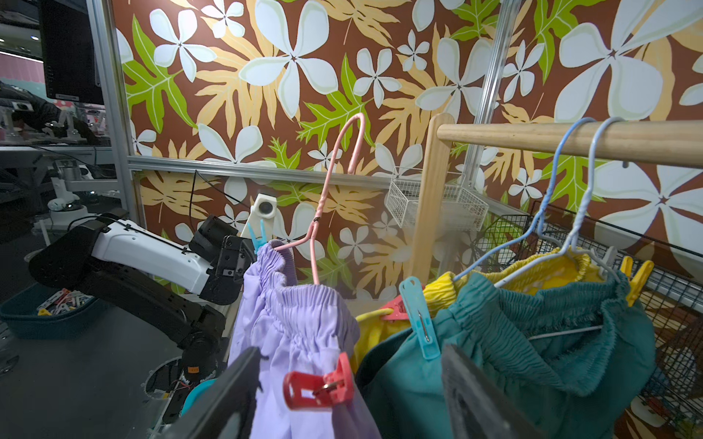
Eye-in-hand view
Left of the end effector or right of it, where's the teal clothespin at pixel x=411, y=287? Right.
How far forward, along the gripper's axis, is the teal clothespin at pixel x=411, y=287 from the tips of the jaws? 89 mm.
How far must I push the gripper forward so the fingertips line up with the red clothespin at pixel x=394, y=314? 106 mm.
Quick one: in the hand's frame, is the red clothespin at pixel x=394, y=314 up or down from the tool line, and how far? 89 mm down.
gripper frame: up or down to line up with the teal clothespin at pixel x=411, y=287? Down.
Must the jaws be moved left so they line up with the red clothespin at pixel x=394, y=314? No.
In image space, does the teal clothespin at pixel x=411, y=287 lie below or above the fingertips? Above.
